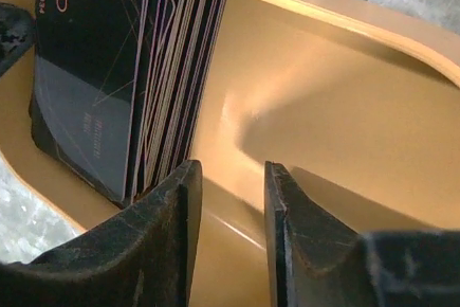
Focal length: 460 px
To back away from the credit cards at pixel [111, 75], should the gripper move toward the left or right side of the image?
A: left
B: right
B: right

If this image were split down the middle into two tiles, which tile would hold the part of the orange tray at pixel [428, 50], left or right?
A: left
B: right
B: right

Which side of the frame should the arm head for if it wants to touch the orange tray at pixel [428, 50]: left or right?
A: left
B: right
B: right

